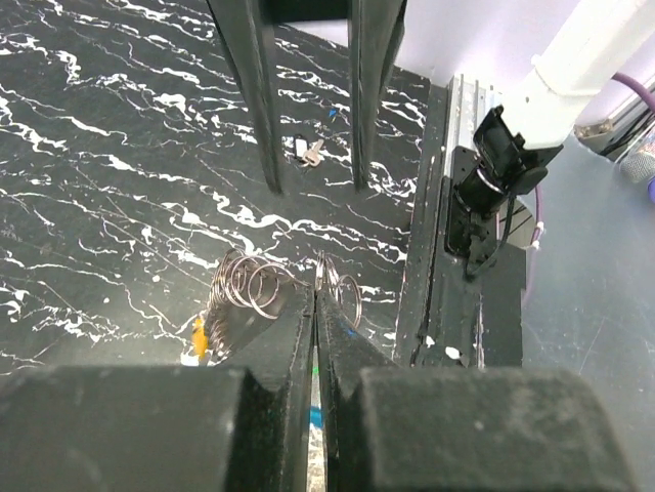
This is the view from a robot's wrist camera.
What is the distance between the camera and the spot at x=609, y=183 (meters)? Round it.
0.67 m

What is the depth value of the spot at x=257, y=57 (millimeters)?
124 mm

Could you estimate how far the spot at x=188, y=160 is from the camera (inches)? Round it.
19 in

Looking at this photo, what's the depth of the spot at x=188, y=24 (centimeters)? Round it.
62 cm

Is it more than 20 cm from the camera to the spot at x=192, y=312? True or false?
true

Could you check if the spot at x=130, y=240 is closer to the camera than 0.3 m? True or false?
false

